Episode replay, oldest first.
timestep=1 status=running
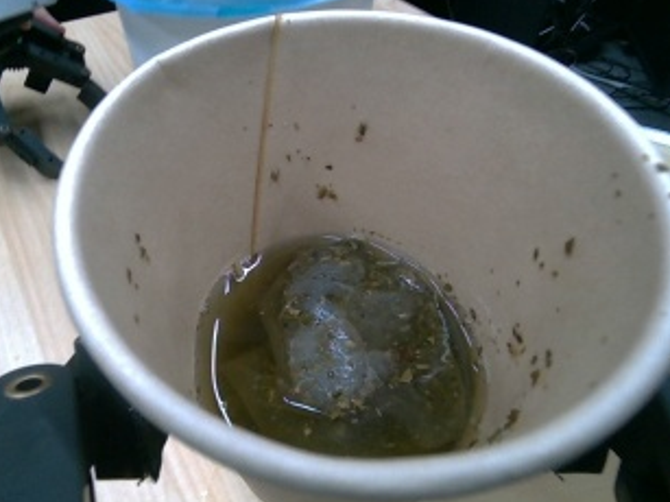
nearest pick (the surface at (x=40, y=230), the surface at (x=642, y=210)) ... surface at (x=642, y=210)
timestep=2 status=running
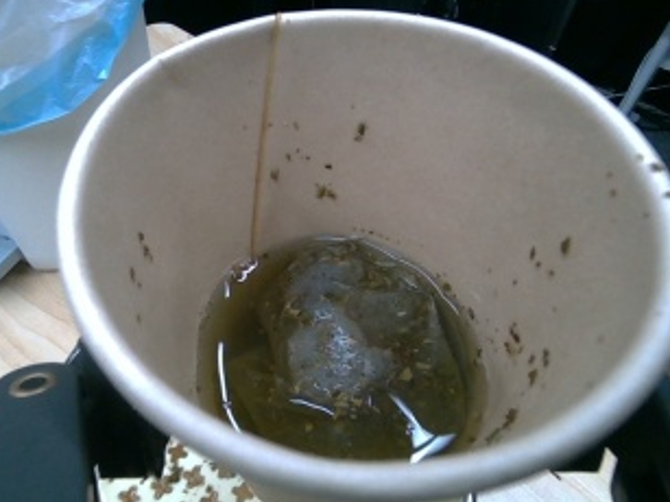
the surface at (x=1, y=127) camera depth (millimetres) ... 241
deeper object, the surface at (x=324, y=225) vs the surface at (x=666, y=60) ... surface at (x=666, y=60)
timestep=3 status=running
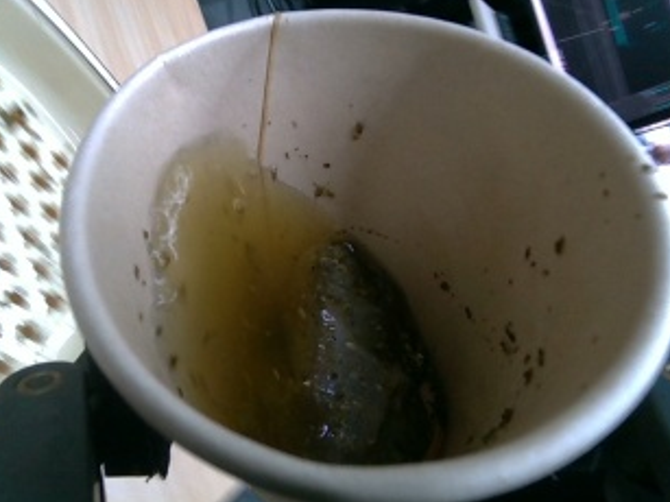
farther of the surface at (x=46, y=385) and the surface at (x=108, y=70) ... surface at (x=108, y=70)
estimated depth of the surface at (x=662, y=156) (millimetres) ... 1659
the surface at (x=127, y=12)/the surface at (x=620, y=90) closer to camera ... surface at (x=127, y=12)
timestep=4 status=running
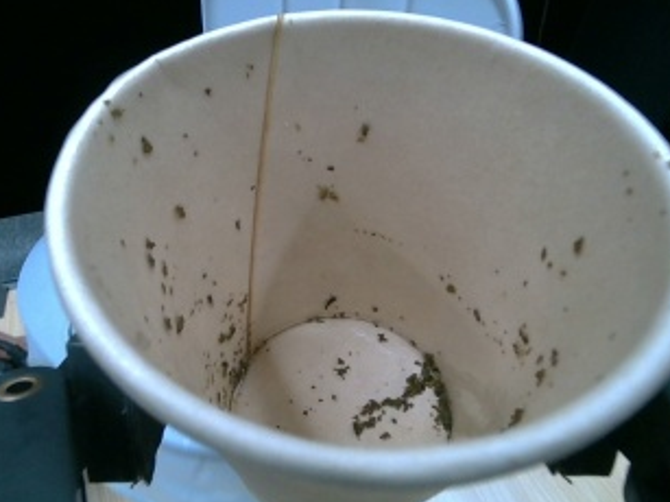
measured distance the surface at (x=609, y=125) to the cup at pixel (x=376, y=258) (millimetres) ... 75
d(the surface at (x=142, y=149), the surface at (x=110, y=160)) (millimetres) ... 9
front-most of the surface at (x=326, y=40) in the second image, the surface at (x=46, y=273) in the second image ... surface at (x=326, y=40) in the second image
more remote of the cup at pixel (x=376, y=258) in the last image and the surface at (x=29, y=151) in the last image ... surface at (x=29, y=151) in the last image
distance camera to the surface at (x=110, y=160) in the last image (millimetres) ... 73
